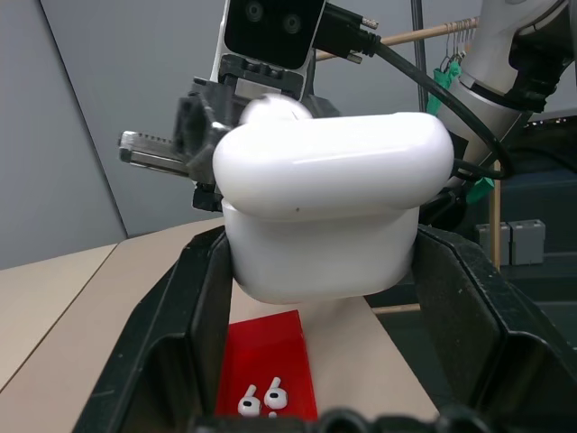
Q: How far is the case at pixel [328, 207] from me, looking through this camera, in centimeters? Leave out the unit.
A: 7
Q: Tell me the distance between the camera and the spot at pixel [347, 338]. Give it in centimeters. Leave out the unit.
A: 32
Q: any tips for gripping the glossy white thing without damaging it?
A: Use a gentle, even squeeze on both sides, since the smooth shell could slip or get scratched.
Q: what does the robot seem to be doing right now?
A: It seems to be holding a white earbud case up in front of another robot arm, possibly as part of packing or unpacking earbuds.
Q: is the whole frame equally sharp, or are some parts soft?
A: Not equally sharp, some parts close to the camera look soft or blurred.
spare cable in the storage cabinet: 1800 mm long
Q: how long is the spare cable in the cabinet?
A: The spare cable is 1800 mm long.
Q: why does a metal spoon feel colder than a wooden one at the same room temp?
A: Metal conducts heat away from your hand faster than wood does.
